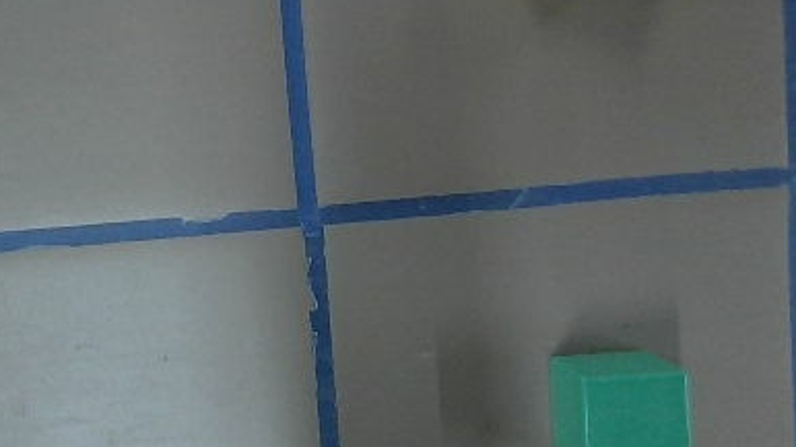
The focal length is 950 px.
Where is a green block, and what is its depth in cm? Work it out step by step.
Location: (619, 402)
Endpoints: (552, 420), (690, 413)
Size in pixels = sqrt((690 - 552)^2 + (420 - 413)^2) = 138 px
True size: about 6.3 cm
Distance = focal length * true size / size in pixels = 950 * 6.3 / 138 = 43.4 cm
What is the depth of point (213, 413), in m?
0.482
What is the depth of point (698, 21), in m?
0.465
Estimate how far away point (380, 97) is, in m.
0.469
